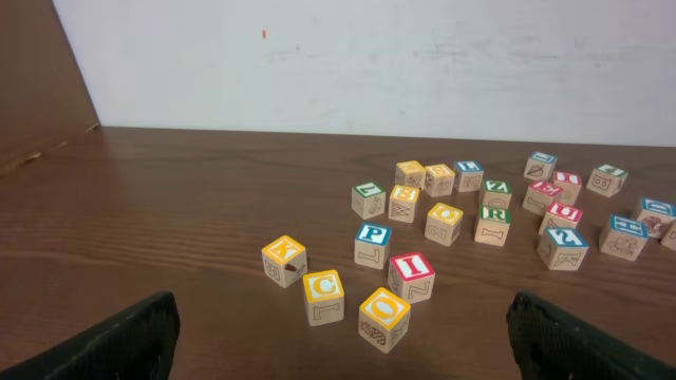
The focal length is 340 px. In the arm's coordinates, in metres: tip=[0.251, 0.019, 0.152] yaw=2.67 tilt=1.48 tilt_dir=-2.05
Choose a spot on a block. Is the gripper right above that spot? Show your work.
Block: at (383, 309)
Where the gripper would land: below the picture
Error right in the picture ≈ 0.035 m
Error up in the picture ≈ 0.110 m
Picture right, in the arm's axes = (cos(yaw), sin(yaw)) = (cos(2.67), sin(2.67)) = (-0.891, 0.454)
Picture up, in the arm's axes = (-sin(yaw), cos(yaw)) = (-0.454, -0.891)
Move = error right × picture right + error up × picture up = 0.035 × (-0.891, 0.454) + 0.110 × (-0.454, -0.891) = (-0.081, -0.082) m
New position = tip + move = (0.251, 0.019) + (-0.081, -0.082) = (0.170, -0.063) m
Length of the move = √((-0.081)² + (-0.082)²) = 0.115 m
Lined up (within 0.02 m)? 0.115 ≥ 0.02, so no
